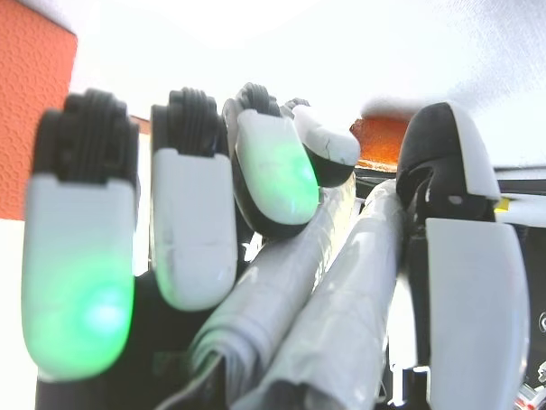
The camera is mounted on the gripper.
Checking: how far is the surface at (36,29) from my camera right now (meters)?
0.139
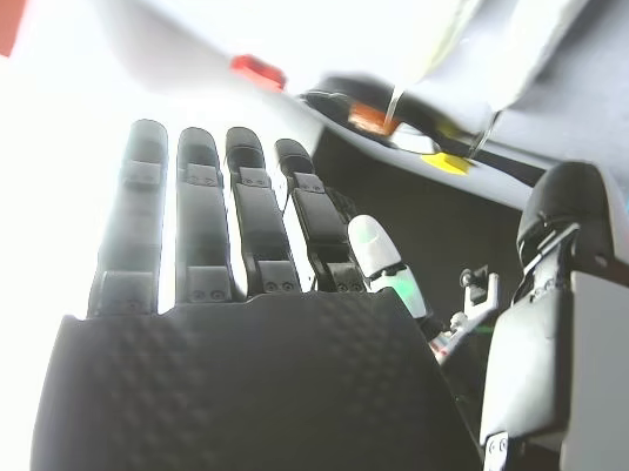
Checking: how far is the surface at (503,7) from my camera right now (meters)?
0.156
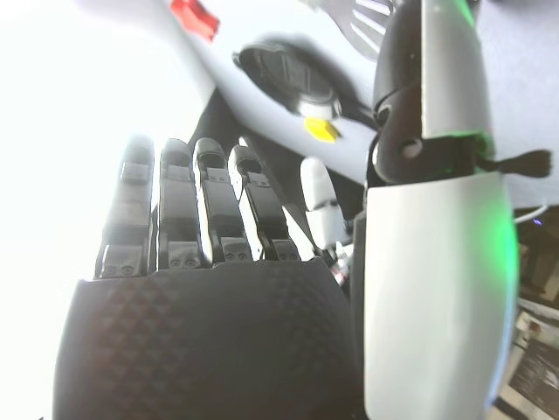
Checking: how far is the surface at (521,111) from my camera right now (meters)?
0.235
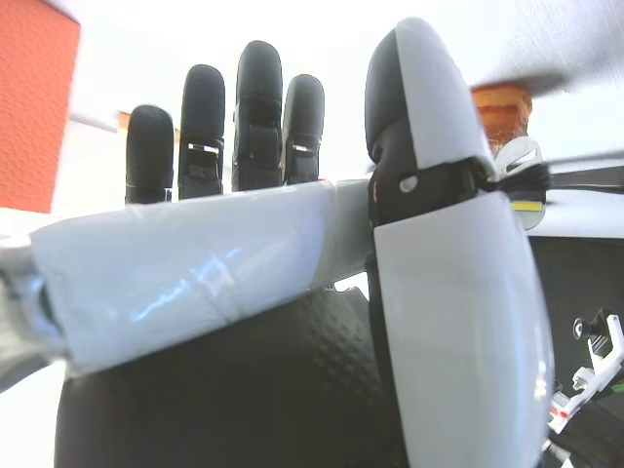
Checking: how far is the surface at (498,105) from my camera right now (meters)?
0.161
